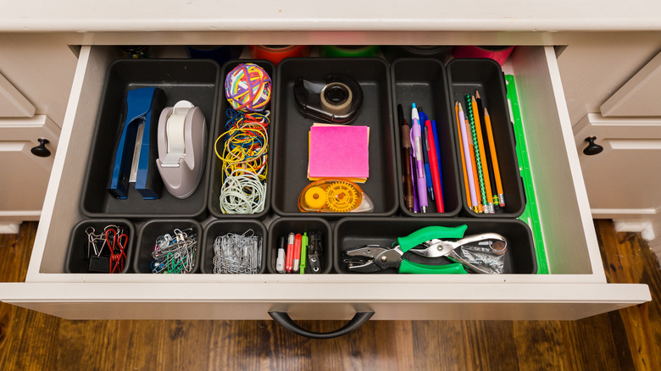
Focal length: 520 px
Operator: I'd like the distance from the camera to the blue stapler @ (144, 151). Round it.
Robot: 63 centimetres
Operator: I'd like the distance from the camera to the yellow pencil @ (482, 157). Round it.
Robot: 66 centimetres
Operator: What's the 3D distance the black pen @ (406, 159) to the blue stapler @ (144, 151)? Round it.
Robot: 32 centimetres
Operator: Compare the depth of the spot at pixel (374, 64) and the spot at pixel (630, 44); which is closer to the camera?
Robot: the spot at pixel (630, 44)
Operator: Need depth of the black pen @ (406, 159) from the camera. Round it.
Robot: 66 centimetres
